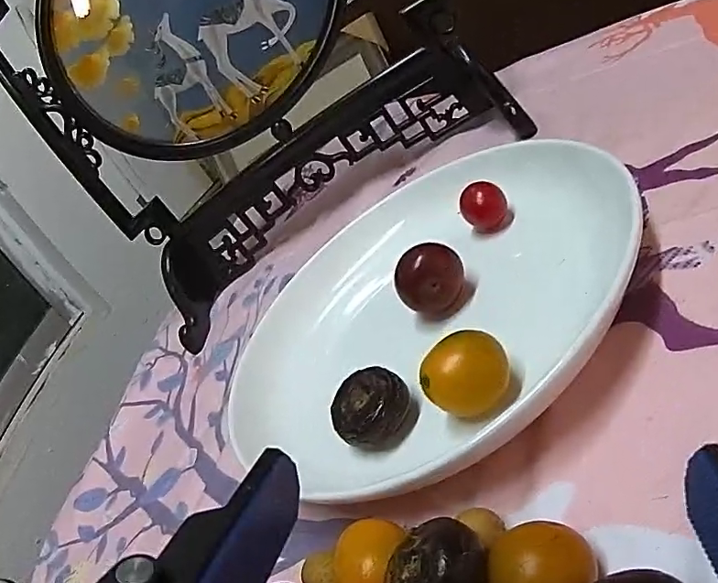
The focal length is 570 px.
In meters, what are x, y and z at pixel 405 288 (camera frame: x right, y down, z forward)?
(0.025, -0.001, 0.304)

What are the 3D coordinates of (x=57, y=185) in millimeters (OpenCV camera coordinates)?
(-802, -269, 1302)

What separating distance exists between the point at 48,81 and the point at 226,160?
1086mm

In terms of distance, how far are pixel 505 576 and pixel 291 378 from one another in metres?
0.224

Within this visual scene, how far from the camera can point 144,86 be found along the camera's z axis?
19.17 inches

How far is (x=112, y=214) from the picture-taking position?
0.559 meters

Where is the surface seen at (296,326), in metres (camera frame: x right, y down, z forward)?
(-0.043, 0.023, 0.385)

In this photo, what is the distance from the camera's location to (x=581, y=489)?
0.185m

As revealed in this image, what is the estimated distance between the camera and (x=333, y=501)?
0.703 feet

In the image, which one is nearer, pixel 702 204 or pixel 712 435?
pixel 712 435

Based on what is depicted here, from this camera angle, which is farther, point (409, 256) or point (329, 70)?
point (329, 70)

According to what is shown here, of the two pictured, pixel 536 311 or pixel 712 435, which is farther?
pixel 536 311

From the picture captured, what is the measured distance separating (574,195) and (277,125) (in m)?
0.308

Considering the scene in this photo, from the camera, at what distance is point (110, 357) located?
53.21 inches

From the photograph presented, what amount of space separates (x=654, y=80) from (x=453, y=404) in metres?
0.312

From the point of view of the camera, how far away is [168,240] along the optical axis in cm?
57.7

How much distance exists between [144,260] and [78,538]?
3.640 ft

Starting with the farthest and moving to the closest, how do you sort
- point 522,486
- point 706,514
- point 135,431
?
point 135,431
point 522,486
point 706,514

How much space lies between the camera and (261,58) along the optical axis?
0.480 metres

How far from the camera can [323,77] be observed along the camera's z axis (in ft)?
4.186

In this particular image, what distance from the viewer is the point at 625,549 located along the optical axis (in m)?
0.157

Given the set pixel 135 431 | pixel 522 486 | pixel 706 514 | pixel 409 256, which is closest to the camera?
pixel 706 514

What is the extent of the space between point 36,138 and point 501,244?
4.511ft
